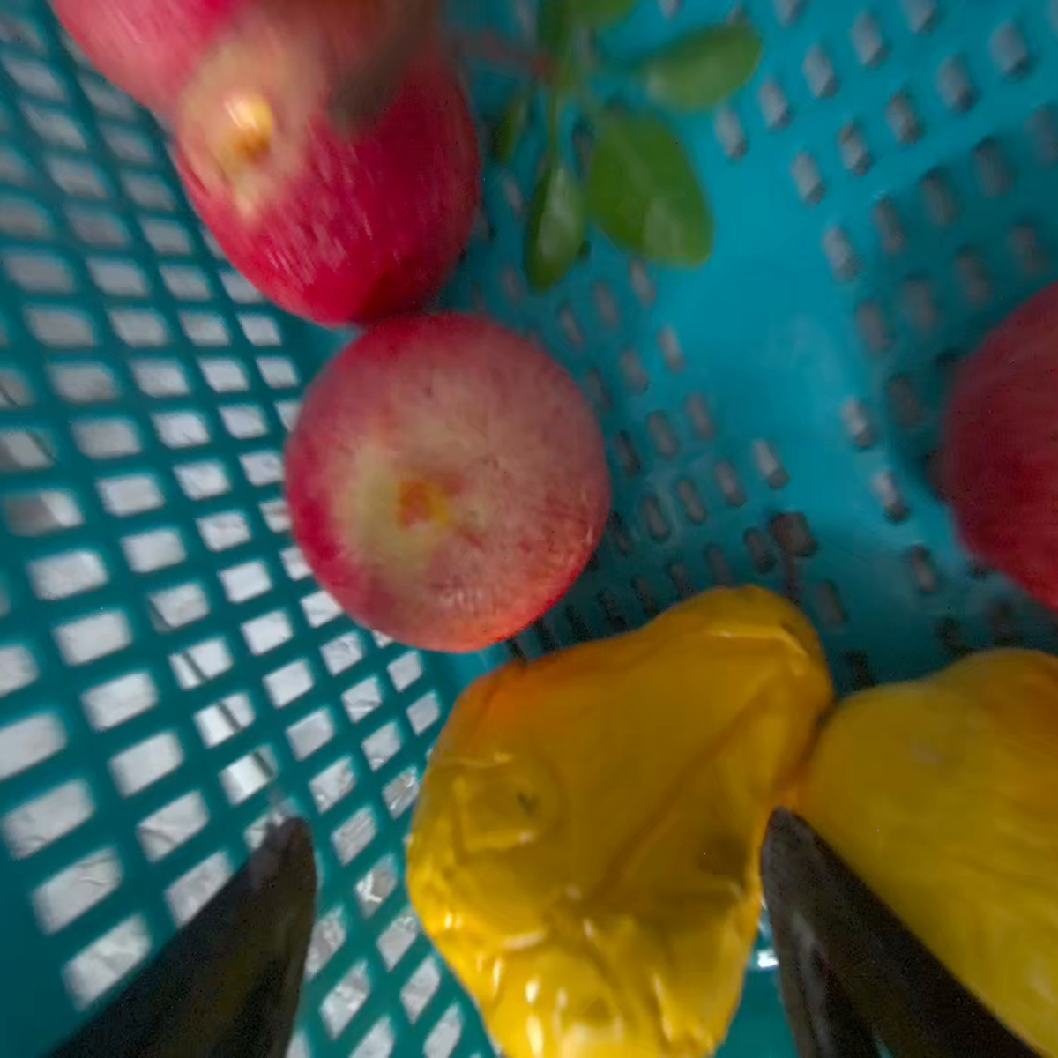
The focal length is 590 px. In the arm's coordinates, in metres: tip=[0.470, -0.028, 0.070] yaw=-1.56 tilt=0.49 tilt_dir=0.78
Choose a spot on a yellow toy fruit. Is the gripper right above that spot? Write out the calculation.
Yellow toy fruit: at (605, 825)
Where the gripper would land: (534, 850)
Gap right in the image ≈ 0.010 m
Gap up in the image ≈ 0.004 m
Image right, in the arm's axes = (cos(yaw), sin(yaw)) = (cos(-1.56), sin(-1.56)) = (0.011, -1.000)
Image up, in the arm's axes = (-sin(yaw), cos(yaw)) = (1.000, 0.011)
Move = gap right × image right + gap up × image up = 0.010 × (0.011, -1.000) + 0.004 × (1.000, 0.011) = (0.004, -0.010) m
Goal = tip + move = (0.470, -0.028) + (0.004, -0.010) = (0.474, -0.038) m
Distance to move = √(0.004² + (-0.010)²) = 0.011 m
Lined up (within 0.02 m)? 0.011 < 0.02, so yes
